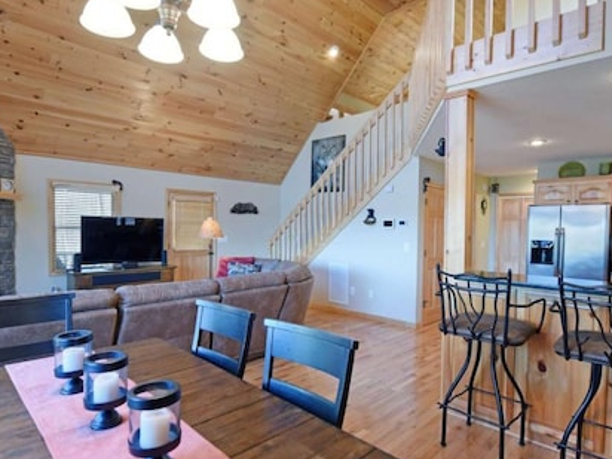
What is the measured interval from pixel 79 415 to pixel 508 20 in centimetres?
309

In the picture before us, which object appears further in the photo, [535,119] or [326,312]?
[326,312]

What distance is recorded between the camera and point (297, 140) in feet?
24.6

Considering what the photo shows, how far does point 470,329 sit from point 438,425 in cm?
83

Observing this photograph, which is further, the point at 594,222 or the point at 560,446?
the point at 594,222

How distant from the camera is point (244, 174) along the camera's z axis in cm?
758

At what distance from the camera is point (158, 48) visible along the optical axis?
6.89 feet

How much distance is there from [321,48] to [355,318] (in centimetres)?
409

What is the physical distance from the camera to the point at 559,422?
7.75ft

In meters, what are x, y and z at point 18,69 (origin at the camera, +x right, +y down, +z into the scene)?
(-3.15, -1.75, 4.56)

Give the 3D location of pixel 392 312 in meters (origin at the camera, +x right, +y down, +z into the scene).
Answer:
(1.26, 1.20, 5.57)

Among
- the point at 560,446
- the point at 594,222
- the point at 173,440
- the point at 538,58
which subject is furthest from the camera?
the point at 594,222

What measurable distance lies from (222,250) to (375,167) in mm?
3256

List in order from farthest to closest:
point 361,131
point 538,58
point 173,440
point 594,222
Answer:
1. point 361,131
2. point 594,222
3. point 538,58
4. point 173,440

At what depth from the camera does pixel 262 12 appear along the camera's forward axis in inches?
204

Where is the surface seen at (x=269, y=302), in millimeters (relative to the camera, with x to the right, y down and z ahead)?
(-349, 729, 3905)

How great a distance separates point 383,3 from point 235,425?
20.1 ft

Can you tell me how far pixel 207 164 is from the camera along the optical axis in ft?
22.9

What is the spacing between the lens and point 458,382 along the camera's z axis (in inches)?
101

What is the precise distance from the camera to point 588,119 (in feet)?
11.2

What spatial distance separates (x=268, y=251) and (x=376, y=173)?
304 cm

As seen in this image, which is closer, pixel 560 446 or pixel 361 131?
pixel 560 446

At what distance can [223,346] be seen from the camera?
371 cm
